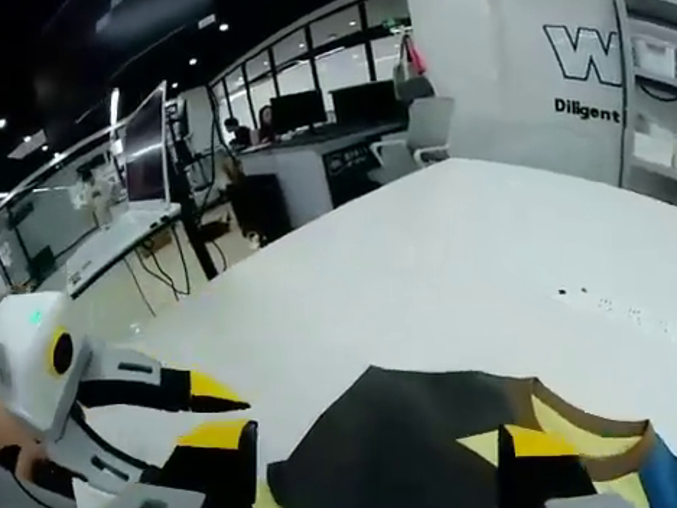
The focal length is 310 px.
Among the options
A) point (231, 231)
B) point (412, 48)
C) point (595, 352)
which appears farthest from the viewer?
point (231, 231)

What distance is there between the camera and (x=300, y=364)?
0.961 ft

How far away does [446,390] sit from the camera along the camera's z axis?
0.222 meters

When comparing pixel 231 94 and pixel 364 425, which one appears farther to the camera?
pixel 231 94

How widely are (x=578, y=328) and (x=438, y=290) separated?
0.173 meters

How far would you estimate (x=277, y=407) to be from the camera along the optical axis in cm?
24.9

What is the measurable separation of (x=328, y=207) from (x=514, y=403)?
6.538 ft

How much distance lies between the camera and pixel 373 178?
212.0 centimetres

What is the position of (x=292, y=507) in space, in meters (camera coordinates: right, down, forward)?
(-0.039, 0.176, 0.159)

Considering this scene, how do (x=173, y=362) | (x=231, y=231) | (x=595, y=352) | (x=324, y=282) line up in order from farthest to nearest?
(x=231, y=231) → (x=324, y=282) → (x=173, y=362) → (x=595, y=352)

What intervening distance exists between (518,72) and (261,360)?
2544 mm

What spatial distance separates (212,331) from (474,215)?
0.473m

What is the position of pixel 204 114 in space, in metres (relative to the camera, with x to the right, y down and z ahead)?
(-2.724, -2.837, 5.253)

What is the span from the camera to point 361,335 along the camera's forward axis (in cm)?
31.1

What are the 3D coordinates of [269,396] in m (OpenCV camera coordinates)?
(-0.069, 0.133, 0.264)

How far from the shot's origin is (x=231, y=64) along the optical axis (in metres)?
4.826

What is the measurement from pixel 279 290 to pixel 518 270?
1.082 feet

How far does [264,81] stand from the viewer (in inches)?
177.44

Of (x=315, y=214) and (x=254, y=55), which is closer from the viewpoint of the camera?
(x=315, y=214)

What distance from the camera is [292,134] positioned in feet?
8.946

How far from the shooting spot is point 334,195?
6.917 feet

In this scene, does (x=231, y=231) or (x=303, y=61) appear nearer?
(x=231, y=231)

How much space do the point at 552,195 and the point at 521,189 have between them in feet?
0.247
